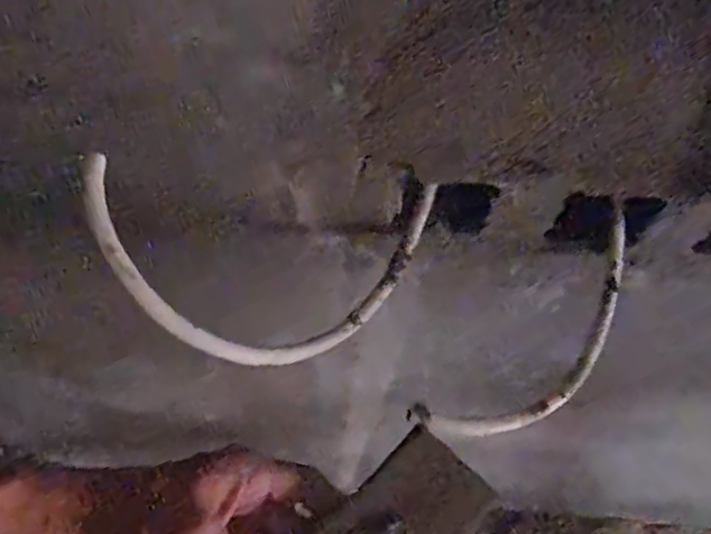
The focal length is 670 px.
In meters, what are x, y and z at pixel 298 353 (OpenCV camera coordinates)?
(-0.033, 0.050, 0.384)

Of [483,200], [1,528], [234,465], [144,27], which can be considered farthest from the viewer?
[483,200]

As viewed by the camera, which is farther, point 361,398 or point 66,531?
point 361,398

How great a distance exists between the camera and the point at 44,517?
1.069ft

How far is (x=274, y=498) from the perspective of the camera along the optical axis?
36.5cm

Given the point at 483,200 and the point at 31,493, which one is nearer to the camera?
the point at 31,493

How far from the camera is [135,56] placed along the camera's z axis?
0.253m

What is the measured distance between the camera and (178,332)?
34.5cm

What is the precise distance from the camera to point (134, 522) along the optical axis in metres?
0.343

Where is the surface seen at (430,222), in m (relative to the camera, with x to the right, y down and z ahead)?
(0.051, -0.030, 0.452)

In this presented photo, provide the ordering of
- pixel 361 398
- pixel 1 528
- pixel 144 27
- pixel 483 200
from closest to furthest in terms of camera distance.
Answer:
pixel 144 27 < pixel 1 528 < pixel 483 200 < pixel 361 398

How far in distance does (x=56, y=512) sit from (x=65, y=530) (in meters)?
0.010

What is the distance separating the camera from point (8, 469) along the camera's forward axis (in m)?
0.319

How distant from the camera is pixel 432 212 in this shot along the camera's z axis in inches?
17.68

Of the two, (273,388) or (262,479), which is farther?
(273,388)

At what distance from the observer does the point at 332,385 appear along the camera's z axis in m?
0.789

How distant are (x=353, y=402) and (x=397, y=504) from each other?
42.8cm

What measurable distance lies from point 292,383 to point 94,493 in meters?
0.460

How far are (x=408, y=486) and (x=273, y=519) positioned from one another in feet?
0.251

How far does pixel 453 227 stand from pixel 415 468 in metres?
0.169

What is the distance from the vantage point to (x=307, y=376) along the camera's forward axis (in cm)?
79.3

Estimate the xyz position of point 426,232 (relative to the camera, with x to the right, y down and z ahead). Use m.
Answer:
(0.049, -0.024, 0.460)
